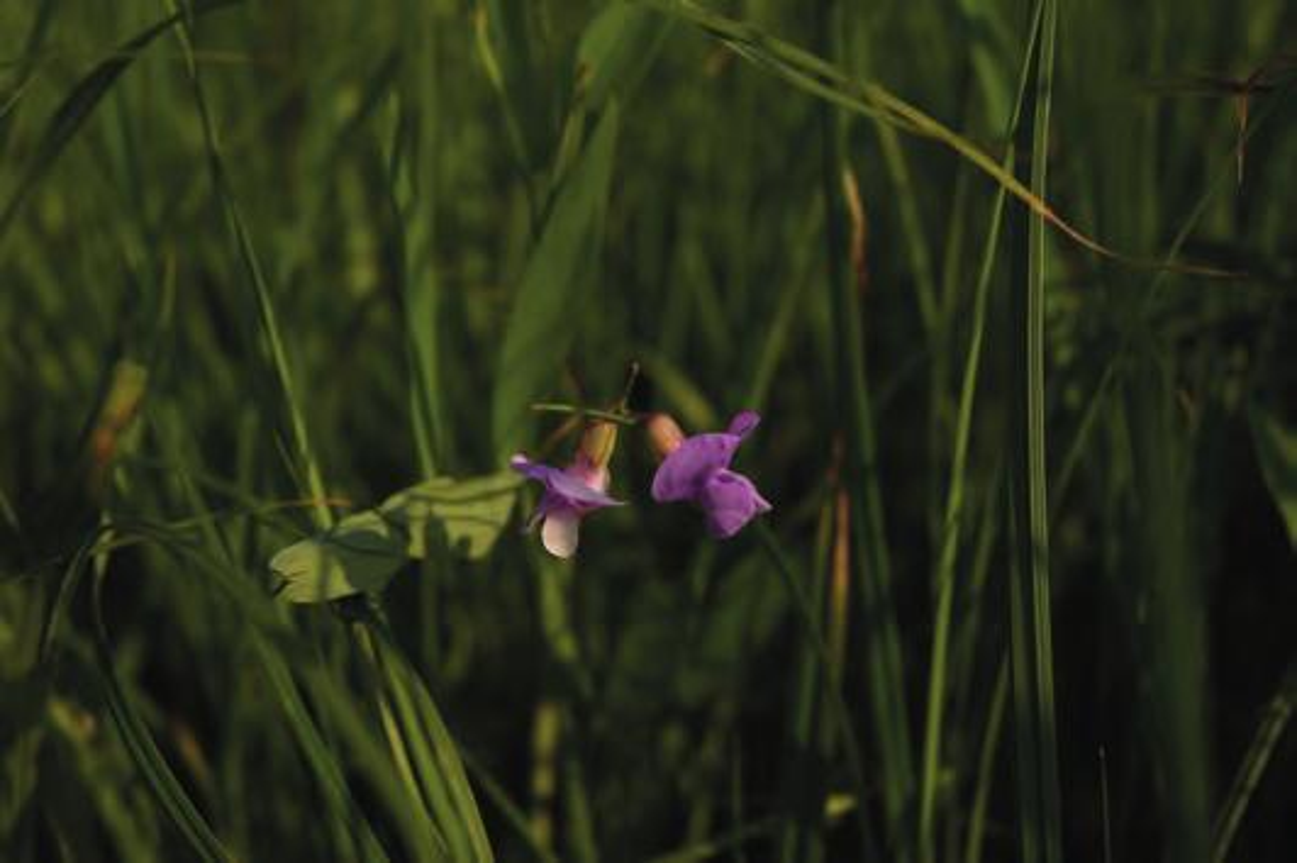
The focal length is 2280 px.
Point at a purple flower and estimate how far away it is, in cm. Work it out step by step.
Location: (708, 471)
Edges: (657, 415), (749, 520)
Apparent span = sqrt((749 - 657)**2 + (520 - 415)**2) = 140 px
Physical span ~ 2.0 cm
Distance from the camera = focal length * physical span / apparent span = 2280 * 2.0 / 140 = 32.6 cm
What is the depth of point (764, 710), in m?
0.48
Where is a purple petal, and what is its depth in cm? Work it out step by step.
Location: (693, 466)
Edges: (654, 496), (735, 435)
Apparent span = sqrt((735 - 654)**2 + (496 - 435)**2) = 101 px
Physical span ~ 1.5 cm
Distance from the camera = focal length * physical span / apparent span = 2280 * 1.5 / 101 = 33.9 cm
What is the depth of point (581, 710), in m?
0.41
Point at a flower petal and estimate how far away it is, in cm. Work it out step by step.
Location: (564, 483)
Edges: (510, 459), (618, 505)
Apparent span = sqrt((618 - 510)**2 + (505 - 459)**2) = 117 px
Physical span ~ 1.7 cm
Distance from the camera = focal length * physical span / apparent span = 2280 * 1.7 / 117 = 33.1 cm
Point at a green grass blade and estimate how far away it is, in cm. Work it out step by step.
Location: (554, 291)
Edges: (501, 457), (615, 106)
Apparent span = sqrt((615 - 501)**2 + (457 - 106)**2) = 369 px
Physical span ~ 6.0 cm
Distance from the camera = focal length * physical span / apparent span = 2280 * 6.0 / 369 = 37.1 cm
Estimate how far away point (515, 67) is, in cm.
37.5
